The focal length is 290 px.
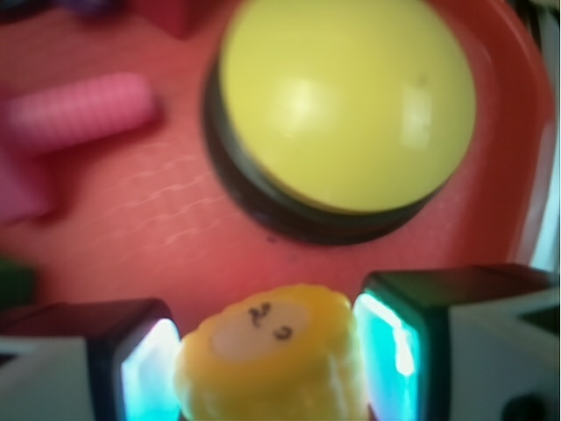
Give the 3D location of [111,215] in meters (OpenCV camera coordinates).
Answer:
(-0.055, 0.000, 0.101)

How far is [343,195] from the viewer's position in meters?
0.07

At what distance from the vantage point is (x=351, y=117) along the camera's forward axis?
7.1cm

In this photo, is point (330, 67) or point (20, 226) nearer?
point (330, 67)

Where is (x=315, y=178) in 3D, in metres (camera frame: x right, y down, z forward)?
(0.012, -0.009, 0.072)

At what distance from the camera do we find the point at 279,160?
7.2 centimetres

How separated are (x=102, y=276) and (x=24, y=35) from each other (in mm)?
103

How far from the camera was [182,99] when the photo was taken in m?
0.11

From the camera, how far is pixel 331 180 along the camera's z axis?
7.2 cm

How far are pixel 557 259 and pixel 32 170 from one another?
186 mm

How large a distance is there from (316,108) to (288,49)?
0.65 inches

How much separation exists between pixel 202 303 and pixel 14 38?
131mm

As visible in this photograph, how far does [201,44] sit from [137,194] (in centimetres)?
6.3

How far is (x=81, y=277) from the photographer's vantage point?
0.10m

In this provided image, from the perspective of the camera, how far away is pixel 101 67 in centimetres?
10.5

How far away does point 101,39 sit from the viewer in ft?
0.35

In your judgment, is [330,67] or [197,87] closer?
[330,67]

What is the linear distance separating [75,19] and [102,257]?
0.312 ft

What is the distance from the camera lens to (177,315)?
100 millimetres

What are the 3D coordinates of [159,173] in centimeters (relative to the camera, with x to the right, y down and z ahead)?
(-3.8, -1.5, 10.3)
